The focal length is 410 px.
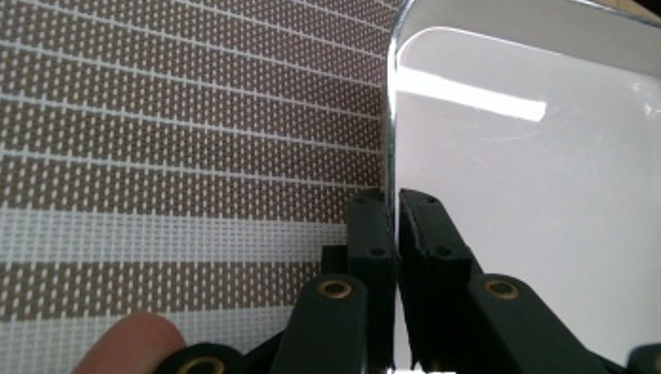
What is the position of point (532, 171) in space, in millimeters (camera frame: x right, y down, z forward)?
(77, -6, 153)

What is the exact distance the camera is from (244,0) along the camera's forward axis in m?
0.13

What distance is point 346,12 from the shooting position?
0.15 metres

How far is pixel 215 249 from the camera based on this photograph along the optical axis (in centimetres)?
10.5

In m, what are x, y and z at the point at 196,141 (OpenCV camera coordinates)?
(-0.035, -0.012, 0.111)

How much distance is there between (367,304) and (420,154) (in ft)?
0.25

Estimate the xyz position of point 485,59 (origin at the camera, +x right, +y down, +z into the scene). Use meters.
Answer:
(0.060, -0.050, 0.159)

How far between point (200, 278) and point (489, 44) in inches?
5.38

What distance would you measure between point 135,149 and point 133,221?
1.8cm

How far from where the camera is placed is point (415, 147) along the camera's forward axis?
134mm

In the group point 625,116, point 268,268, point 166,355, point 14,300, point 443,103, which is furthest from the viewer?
point 625,116

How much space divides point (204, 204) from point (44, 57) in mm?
49

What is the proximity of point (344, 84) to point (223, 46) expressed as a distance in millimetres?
40

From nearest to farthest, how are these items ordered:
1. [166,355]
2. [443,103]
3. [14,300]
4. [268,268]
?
1. [166,355]
2. [14,300]
3. [268,268]
4. [443,103]

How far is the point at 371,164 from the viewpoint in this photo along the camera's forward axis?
0.14 meters

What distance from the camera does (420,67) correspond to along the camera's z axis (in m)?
0.14

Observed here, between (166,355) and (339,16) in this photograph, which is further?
(339,16)

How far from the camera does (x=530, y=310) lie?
6.2cm

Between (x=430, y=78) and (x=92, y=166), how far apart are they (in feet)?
0.35

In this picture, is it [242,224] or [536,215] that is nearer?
[242,224]

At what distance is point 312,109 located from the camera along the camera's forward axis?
131 millimetres

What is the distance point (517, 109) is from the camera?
0.16 metres

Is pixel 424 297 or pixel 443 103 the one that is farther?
pixel 443 103
